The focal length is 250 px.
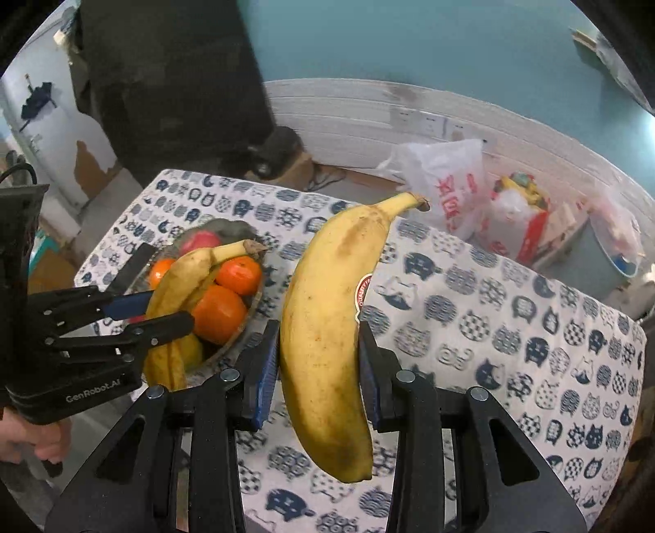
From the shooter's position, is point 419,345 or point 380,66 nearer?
point 419,345

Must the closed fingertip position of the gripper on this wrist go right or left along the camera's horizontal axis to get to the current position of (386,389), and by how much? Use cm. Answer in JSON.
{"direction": "right", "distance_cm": 2.2}

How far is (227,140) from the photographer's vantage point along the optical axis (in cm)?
78.7

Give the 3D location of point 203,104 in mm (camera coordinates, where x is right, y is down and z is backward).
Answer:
(-362, -514, -629)

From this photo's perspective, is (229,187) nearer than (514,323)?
No

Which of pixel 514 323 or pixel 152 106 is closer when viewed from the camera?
pixel 514 323

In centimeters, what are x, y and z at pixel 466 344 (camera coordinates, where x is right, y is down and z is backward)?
(16.8, 8.8, -23.7)

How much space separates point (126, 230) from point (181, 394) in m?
0.593

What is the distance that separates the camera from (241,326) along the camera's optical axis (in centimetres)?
23.8

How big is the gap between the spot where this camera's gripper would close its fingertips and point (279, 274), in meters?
0.200

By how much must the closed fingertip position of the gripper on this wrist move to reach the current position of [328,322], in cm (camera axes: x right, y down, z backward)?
(0.4, -1.3, 2.8)

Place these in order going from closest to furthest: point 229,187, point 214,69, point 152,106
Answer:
point 229,187, point 152,106, point 214,69

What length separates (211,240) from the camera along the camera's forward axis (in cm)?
32.3

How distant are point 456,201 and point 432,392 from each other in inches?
26.56

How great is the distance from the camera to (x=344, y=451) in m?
0.085

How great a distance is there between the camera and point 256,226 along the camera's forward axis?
38.9 centimetres

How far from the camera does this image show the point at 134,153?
0.647 metres

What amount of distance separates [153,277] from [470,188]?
0.753 m

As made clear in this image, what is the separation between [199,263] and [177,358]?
7.2cm

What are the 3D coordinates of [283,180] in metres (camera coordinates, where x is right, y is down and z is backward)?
(-0.121, -0.312, -0.891)

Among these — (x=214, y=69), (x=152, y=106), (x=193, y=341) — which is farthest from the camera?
(x=214, y=69)

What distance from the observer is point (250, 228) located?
1.052 feet

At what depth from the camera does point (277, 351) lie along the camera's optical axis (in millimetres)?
107

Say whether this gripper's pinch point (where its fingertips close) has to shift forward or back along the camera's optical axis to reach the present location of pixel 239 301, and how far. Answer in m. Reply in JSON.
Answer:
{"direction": "forward", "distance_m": 0.124}

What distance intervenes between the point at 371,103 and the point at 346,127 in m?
0.146

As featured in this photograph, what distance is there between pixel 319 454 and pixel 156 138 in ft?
2.725

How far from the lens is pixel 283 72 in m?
0.706
